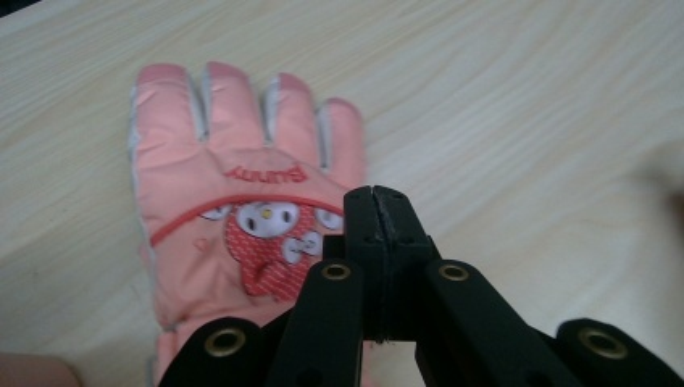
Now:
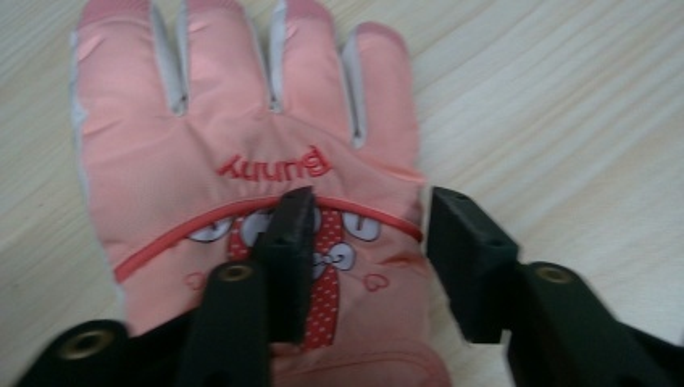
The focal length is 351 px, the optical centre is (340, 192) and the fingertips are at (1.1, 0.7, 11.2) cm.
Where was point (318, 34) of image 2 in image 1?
[301, 100]
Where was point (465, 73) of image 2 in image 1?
[399, 136]
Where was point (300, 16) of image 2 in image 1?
[289, 88]
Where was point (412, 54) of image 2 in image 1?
[364, 120]
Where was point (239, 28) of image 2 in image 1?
[245, 91]
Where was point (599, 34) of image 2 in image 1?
[486, 117]
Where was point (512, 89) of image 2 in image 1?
[428, 149]
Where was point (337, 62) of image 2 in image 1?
[314, 119]
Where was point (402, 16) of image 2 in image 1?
[357, 95]
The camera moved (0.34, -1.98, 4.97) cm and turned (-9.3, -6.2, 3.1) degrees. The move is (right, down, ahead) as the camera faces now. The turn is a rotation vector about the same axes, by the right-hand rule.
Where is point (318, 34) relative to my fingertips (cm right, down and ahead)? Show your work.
Same point in image 1: (301, 100)
Lens distortion: small
Without the rotation = (301, 100) rotated by (9.3, 6.2, -3.1) degrees = (331, 38)
Shift in x = 331 - 318 = 13 px
Pixels from centre = 331 - 340 = -9 px
Depth = (focal length · move right - pixels from centre · move ahead) / shift = (351 · 0.34 - (-9) · 4.97) / 13 = (119.34 - (-44.73)) / 13 = 164.07 / 13 = 12.6 cm
Right of the camera = (x - centre x) · depth / focal length = (318 - 340) · 12.6 / 351 = -0.8 cm
Down from the camera = (y - centre y) · depth / focal length = (34 - 192) · 12.6 / 351 = -5.7 cm
Offset = (right, down, depth) - fingertips = (-0.8, -5.7, 12.6) - (1.1, 0.7, 11.2) = (-1.9, -6.4, 1.4) cm
Between the fingers? no
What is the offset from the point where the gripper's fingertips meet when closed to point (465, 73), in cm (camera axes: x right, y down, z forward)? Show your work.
Same point in image 1: (399, 136)
Lens distortion: small
Without the rotation = (399, 136) rotated by (9.3, 6.2, -3.1) degrees = (437, 69)
Shift in x = 437 - 465 = -28 px
Pixels from centre = 437 - 340 = 97 px
Depth = (focal length · move right - pixels from centre · move ahead) / shift = (351 · 0.34 - 97 · 4.97) / (-28) = (119.34 - 482.09) / (-28) = -362.75 / (-28) = 13.0 cm
Right of the camera = (x - centre x) · depth / focal length = (465 - 340) · 13.0 / 351 = 4.6 cm
Down from the camera = (y - centre y) · depth / focal length = (73 - 192) · 13.0 / 351 = -4.4 cm
Offset = (right, down, depth) - fingertips = (4.6, -4.4, 13.0) - (1.1, 0.7, 11.2) = (3.5, -5.1, 1.8) cm
Between the fingers? no
